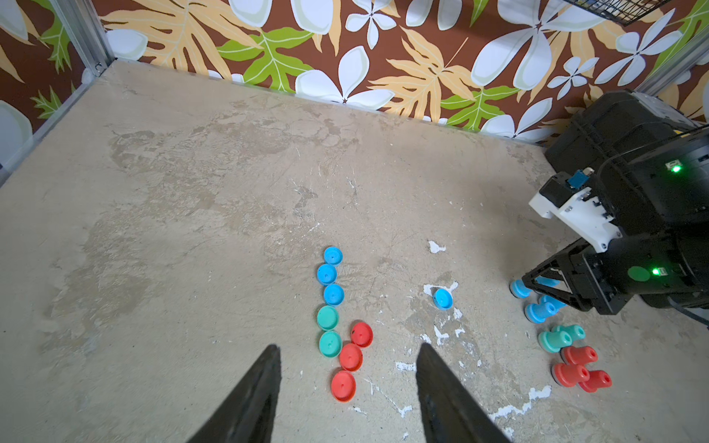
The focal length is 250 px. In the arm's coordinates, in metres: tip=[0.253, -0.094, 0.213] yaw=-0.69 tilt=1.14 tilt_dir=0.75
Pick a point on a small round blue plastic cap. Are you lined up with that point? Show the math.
Small round blue plastic cap: at (326, 271)
Going straight down, the gripper lands at: (298, 396)
Offset right in the picture ≈ 0.020 m
Offset up in the picture ≈ 0.128 m
Picture right, in the arm's axes = (cos(yaw), sin(yaw)) = (cos(-0.69), sin(-0.69)) = (0.771, -0.637)
Picture up, in the arm's axes = (-sin(yaw), cos(yaw)) = (0.637, 0.771)
Move = offset right × picture right + offset up × picture up = 0.020 × (0.771, -0.637) + 0.128 × (0.637, 0.771) = (0.097, 0.086) m
Target = tip + move = (0.253, -0.094) + (0.097, 0.086) = (0.350, -0.008) m
Distance to move = √(0.097² + 0.086²) = 0.130 m
Lined up (within 0.02 m)? 0.130 ≥ 0.02, so no
